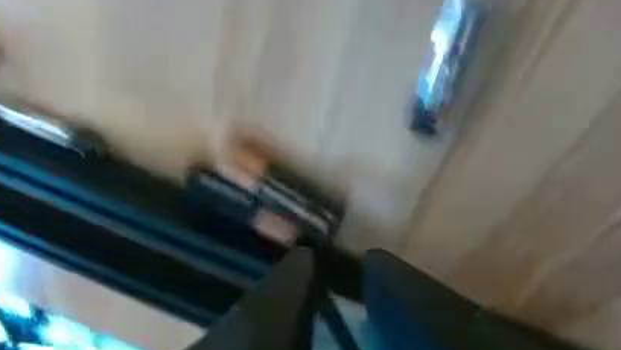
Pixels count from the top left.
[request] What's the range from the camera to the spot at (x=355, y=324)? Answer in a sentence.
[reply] The camera sees the spot at (x=355, y=324) at a depth of 0.191 m.
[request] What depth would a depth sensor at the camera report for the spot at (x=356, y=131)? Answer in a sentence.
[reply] The depth of the spot at (x=356, y=131) is 0.160 m.
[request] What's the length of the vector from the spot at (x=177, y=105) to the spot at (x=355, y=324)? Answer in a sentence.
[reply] The spot at (x=355, y=324) lies at a distance from the spot at (x=177, y=105) of about 0.107 m.
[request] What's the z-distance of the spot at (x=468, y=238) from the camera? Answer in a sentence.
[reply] Looking through the camera, the spot at (x=468, y=238) is about 0.173 m away.
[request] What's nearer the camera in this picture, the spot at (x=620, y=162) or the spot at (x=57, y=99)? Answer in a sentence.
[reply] Of the spot at (x=57, y=99) and the spot at (x=620, y=162), the one nearer the lens is the spot at (x=620, y=162).
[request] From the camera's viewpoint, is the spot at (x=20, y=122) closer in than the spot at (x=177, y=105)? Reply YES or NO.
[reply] NO
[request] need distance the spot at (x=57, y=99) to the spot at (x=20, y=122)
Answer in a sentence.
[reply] Between the spot at (x=57, y=99) and the spot at (x=20, y=122), the distance is 0.027 m.
